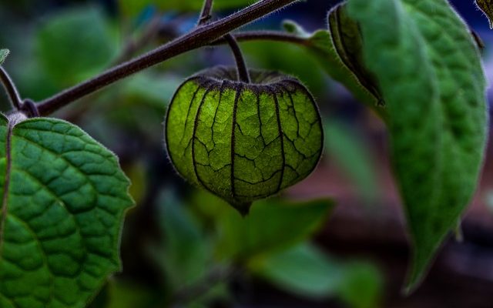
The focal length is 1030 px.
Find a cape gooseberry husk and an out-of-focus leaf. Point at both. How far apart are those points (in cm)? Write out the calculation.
Cape gooseberry husk: at (243, 134), depth: about 20.0 cm
Out-of-focus leaf: at (262, 224), depth: about 31.8 cm
Offset in the image plane: about 2.6 cm
Depth offset = 31.8 - 20.0 = 11.8 cm
Distance = sqrt(offset in the image plane^2 + depth offset^2) = sqrt(2.6^2 + 11.8^2) = 12.1 cm
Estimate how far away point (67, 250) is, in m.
0.179
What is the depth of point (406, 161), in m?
0.159
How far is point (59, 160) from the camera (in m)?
0.184
